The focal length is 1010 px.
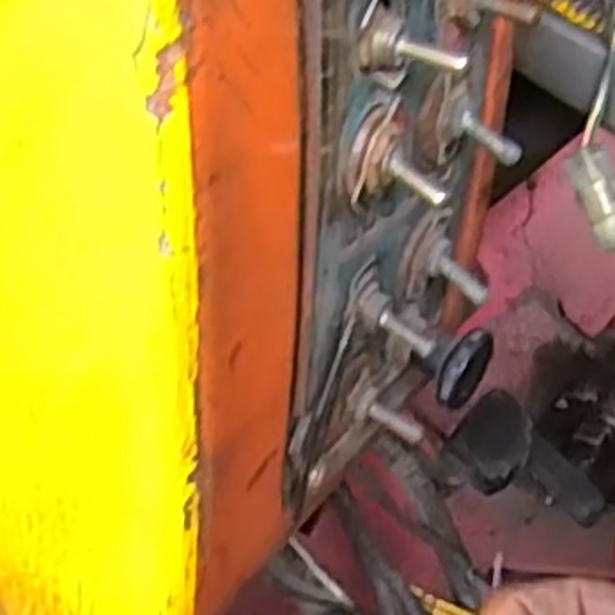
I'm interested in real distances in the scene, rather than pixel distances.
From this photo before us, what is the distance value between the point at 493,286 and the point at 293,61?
0.936 m

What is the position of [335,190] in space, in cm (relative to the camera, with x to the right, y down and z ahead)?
(0.7, -2.8, 24.5)

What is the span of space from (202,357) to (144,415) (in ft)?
0.071

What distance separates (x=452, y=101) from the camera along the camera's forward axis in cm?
27.4

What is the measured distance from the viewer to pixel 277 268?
23.7 centimetres

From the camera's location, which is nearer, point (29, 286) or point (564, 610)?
point (29, 286)

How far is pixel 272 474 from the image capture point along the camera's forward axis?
0.278m

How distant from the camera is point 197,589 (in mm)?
268

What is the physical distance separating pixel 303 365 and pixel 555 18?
162 mm

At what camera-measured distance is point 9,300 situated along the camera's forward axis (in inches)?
9.36

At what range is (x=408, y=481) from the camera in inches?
19.22

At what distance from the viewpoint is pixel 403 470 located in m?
0.492

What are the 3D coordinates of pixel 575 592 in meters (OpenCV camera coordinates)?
(0.081, 0.087, 0.301)

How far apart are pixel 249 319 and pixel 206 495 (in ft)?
0.148

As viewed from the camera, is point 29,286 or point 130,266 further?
point 29,286

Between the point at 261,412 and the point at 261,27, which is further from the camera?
the point at 261,412

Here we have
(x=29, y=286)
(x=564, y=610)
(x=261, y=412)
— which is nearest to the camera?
(x=29, y=286)

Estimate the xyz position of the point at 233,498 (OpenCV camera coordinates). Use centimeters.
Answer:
(-1.8, 4.8, 26.3)

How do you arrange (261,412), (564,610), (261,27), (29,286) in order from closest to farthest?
(261,27)
(29,286)
(261,412)
(564,610)

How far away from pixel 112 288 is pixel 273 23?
6.3 cm

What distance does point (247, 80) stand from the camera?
0.654 ft

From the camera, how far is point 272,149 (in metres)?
0.216

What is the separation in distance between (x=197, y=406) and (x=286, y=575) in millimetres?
418
